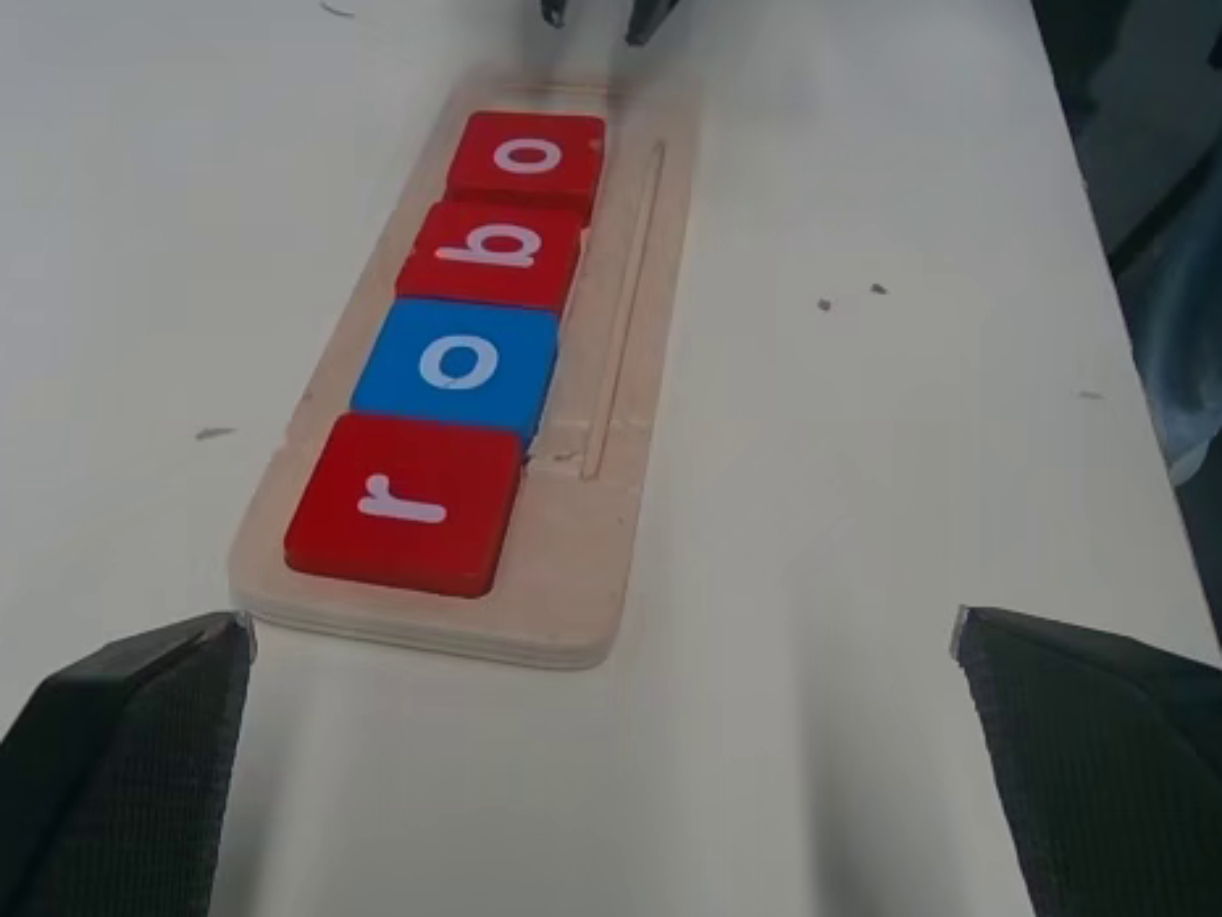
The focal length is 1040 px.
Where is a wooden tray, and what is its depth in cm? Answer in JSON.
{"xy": [550, 613], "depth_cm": 16.4}
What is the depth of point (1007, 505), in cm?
18.2
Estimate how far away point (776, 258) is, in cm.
22.6
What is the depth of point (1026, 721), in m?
0.092
